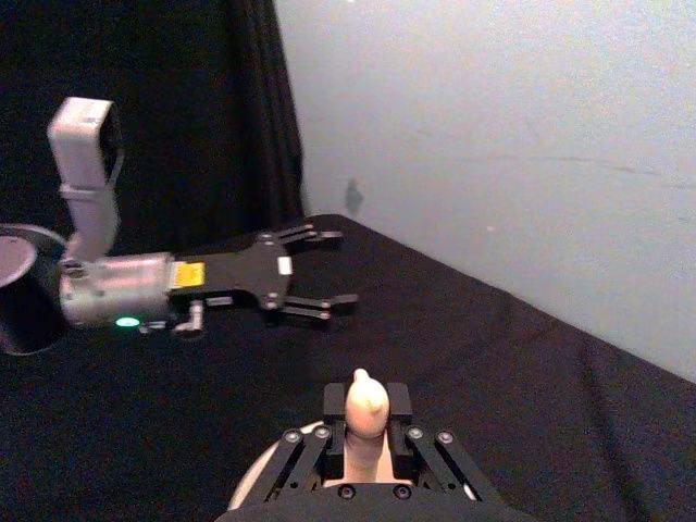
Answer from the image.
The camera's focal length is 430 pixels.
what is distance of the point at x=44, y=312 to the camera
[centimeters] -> 32 cm.
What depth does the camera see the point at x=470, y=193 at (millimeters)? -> 549 mm.
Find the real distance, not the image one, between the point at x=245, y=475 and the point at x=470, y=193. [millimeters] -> 412 mm.
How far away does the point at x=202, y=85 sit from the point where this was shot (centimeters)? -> 86 cm.
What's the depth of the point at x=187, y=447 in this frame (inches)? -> 14 in.
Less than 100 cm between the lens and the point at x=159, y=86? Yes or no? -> Yes.
